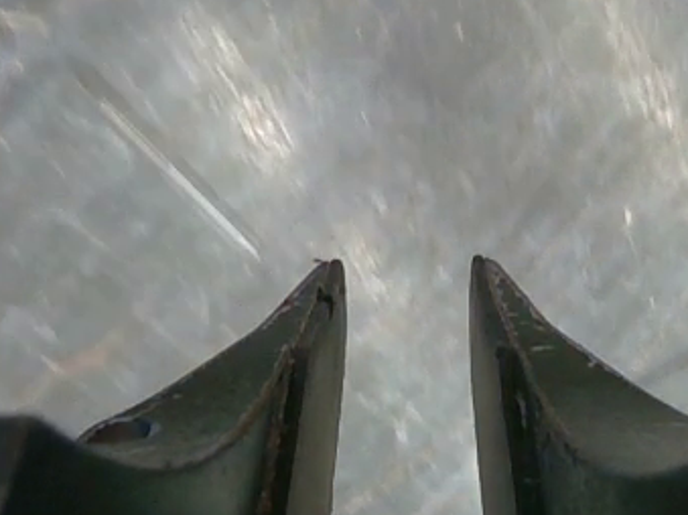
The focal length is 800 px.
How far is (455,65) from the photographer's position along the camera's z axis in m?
0.27

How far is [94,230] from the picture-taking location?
0.30 metres

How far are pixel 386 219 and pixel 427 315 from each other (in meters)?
0.04

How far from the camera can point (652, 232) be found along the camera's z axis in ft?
0.97

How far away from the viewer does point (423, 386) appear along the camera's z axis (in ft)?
1.06

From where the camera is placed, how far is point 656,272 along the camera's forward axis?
302 mm

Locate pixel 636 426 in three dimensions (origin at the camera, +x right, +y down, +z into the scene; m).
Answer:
(0.027, 0.016, 0.074)

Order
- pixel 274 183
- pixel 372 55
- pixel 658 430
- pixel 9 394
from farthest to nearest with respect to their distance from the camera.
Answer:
pixel 9 394
pixel 274 183
pixel 372 55
pixel 658 430

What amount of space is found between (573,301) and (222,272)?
0.14 metres

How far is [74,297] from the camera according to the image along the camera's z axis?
1.013 ft

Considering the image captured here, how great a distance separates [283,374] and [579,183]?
21.7 cm

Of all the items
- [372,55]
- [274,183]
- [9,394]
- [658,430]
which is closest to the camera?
[658,430]

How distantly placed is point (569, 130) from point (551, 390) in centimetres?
20.9

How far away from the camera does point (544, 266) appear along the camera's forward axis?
30.1cm

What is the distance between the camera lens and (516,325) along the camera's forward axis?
0.11 metres

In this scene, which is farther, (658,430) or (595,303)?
(595,303)

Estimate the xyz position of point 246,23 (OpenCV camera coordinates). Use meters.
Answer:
(-0.033, -0.079, 0.264)

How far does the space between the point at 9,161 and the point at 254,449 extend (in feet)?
0.81

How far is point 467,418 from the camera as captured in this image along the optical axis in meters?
0.33

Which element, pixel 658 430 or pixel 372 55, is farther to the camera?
pixel 372 55

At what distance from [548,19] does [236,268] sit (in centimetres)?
14.5

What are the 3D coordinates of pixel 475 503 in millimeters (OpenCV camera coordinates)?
(57, 106, 350)

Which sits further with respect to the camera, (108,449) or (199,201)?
(199,201)
